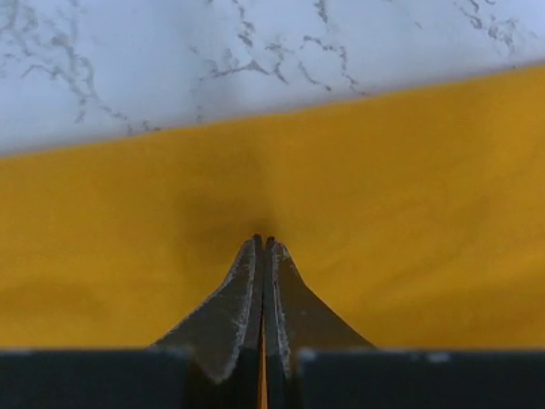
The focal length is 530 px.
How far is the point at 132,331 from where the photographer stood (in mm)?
156

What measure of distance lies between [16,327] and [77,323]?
0.056 feet

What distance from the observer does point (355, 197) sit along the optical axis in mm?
158

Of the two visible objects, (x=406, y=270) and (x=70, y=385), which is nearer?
(x=70, y=385)

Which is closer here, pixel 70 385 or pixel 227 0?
pixel 70 385

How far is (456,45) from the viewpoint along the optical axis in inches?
6.45

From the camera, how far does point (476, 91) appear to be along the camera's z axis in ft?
0.518

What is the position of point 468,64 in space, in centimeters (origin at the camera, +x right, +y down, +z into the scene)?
(6.2, -4.5, 16.5)

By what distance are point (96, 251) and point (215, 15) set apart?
7.7cm

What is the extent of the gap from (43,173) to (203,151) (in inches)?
1.77

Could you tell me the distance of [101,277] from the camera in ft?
0.501

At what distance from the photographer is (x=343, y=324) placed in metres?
0.090

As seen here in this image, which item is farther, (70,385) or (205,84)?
(205,84)

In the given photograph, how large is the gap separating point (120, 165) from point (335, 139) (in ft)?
0.205

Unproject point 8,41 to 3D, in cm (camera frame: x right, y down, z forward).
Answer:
(-7.7, -4.7, 15.0)

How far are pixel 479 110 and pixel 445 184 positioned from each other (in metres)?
0.025

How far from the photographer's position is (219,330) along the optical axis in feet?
0.283

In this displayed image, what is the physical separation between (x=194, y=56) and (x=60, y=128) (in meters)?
0.046

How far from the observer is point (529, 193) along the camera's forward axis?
0.164m

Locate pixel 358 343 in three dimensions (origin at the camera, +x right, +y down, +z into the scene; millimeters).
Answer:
(13, 21, 80)

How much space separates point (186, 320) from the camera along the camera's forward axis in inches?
3.61
